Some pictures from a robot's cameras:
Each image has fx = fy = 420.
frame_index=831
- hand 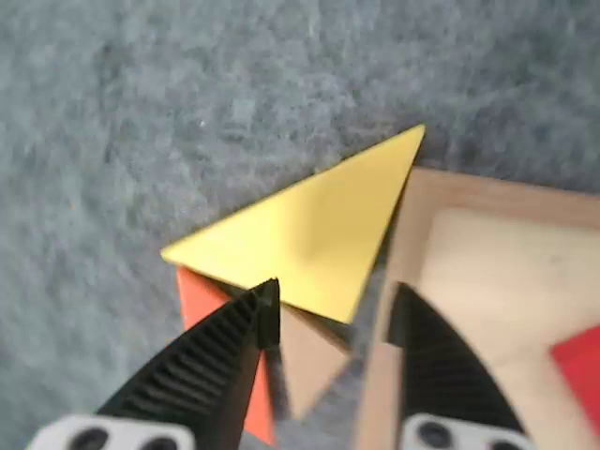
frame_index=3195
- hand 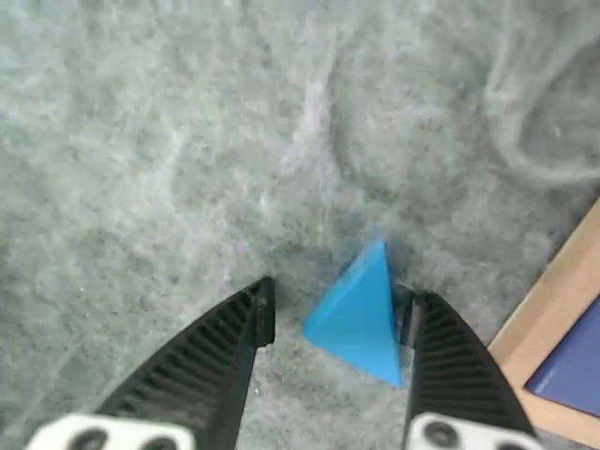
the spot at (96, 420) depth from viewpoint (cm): 7.4
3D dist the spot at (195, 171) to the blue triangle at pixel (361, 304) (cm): 5.6
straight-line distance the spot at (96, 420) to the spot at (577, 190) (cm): 11.7
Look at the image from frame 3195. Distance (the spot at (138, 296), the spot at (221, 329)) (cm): 3.7
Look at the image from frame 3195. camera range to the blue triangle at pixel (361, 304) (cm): 11.5
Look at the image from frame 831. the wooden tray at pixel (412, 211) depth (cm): 13.7
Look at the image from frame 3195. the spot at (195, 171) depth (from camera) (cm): 11.0
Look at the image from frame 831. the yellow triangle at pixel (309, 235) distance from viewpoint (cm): 14.1
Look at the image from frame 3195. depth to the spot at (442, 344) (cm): 9.7
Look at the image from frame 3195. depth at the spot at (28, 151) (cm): 11.1
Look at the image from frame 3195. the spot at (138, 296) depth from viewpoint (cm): 12.5
